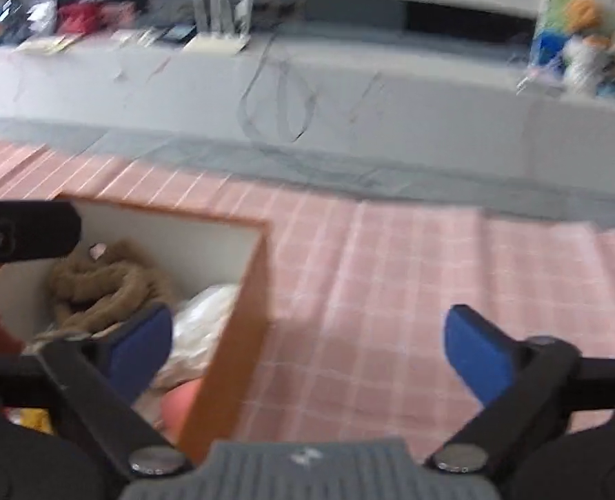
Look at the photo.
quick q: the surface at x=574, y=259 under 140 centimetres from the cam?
Yes.

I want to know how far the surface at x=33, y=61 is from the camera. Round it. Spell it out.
One hundred seventy centimetres.

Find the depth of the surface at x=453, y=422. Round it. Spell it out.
Forty-two centimetres.

